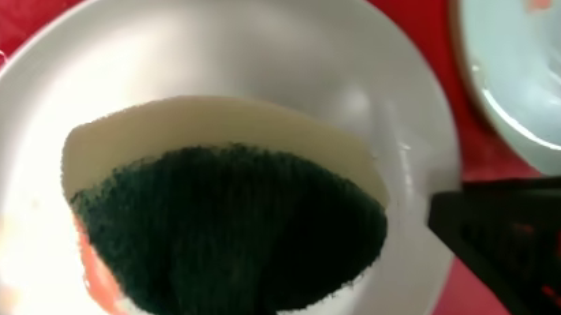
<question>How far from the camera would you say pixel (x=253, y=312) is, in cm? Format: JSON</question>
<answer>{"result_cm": 7}</answer>
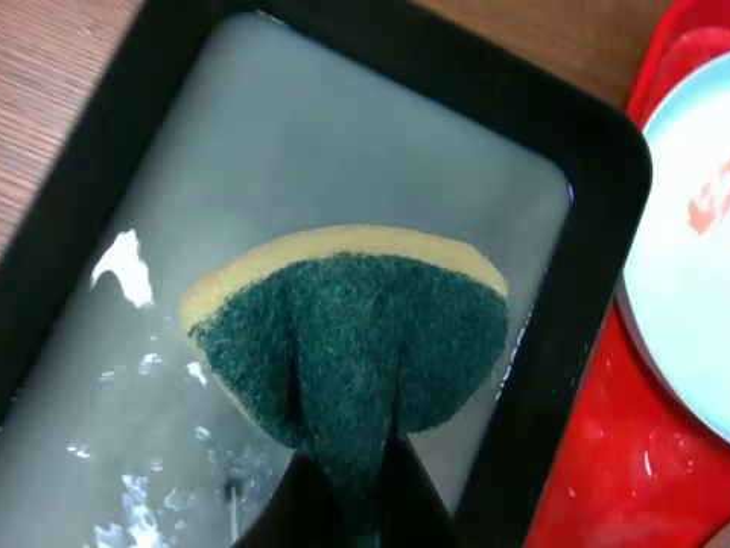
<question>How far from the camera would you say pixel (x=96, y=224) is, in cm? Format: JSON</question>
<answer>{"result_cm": 18}</answer>
